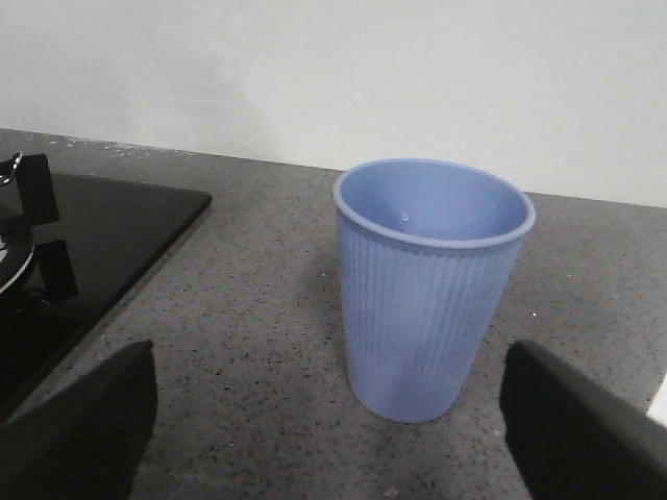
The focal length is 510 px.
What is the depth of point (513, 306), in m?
0.328
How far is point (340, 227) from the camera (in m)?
0.210
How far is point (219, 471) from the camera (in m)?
0.216
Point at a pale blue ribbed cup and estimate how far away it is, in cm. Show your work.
Position in the image: (475, 219)
Edges: (353, 388), (452, 163)
Size in pixels = √((452 - 353)² + (388 - 163)²) = 246 px
Real size ≈ 11.9 cm
Distance from the camera = focal length × real size / size in pixels = 510 × 11.9 / 246 = 24.7 cm
